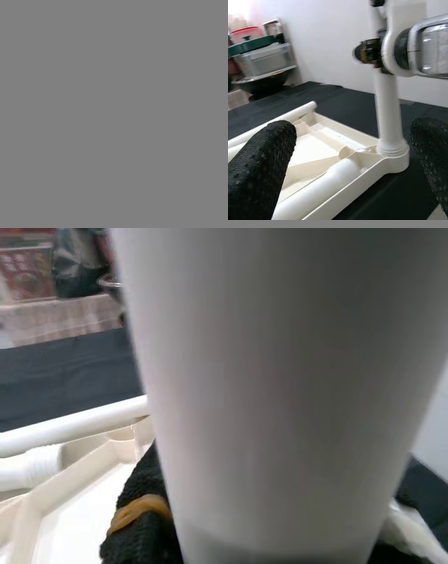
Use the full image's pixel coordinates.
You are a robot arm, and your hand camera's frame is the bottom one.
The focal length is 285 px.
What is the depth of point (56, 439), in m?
0.341
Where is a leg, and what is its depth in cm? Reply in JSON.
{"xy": [280, 389], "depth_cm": 4.7}
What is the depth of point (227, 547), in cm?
6.6
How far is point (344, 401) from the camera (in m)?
0.047
